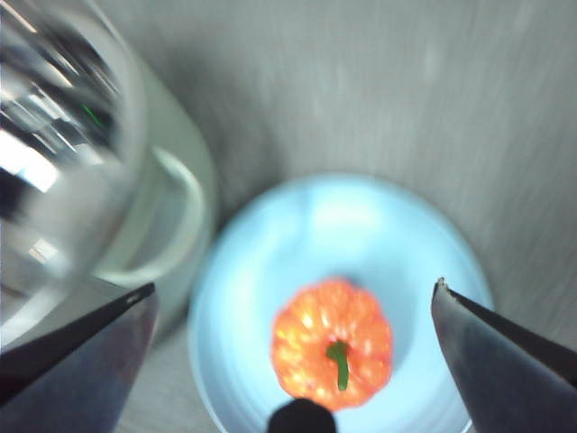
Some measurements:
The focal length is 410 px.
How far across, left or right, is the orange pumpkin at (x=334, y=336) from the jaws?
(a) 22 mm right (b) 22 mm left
a
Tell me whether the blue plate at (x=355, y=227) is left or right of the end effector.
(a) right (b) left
a
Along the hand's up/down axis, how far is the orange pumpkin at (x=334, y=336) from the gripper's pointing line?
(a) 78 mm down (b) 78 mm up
a
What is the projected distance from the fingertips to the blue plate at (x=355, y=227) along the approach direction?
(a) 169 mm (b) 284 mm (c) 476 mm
a
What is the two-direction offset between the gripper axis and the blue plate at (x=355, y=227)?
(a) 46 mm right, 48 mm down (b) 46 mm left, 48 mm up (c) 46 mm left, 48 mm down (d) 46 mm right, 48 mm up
a
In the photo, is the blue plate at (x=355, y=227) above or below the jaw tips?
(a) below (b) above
b
